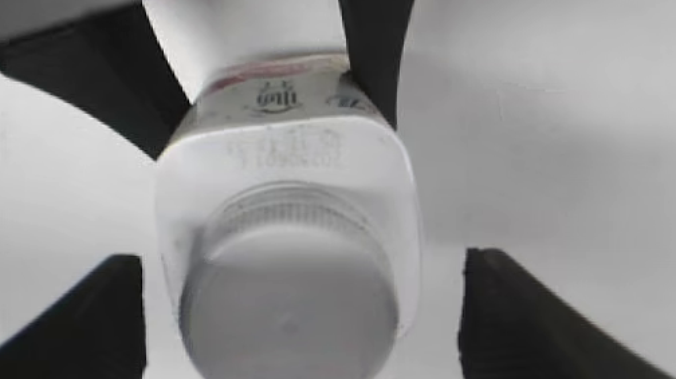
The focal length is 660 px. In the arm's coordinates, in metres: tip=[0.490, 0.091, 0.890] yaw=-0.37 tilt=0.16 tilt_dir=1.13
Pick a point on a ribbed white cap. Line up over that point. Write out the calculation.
Ribbed white cap: at (286, 330)
Spot straight below the gripper: (306, 302)
Offset right in the picture ≈ -0.004 m
Offset up in the picture ≈ -0.001 m
Picture right, in the arm's axes = (cos(yaw), sin(yaw)) = (cos(-0.37), sin(-0.37)) = (0.932, -0.362)
Picture up, in the arm's axes = (-sin(yaw), cos(yaw)) = (0.362, 0.932)
Move = offset right * picture right + offset up * picture up = -0.004 * (0.932, -0.362) + (-0.001) * (0.362, 0.932) = (-0.004, 0.001) m
New position = tip + move = (0.490, 0.091) + (-0.004, 0.001) = (0.486, 0.092) m
Length of the move = sqrt((-0.004)^2 + 0.001^2) = 0.004 m
Lined up to begin with (within 0.02 m)? 0.004 < 0.02, so yes
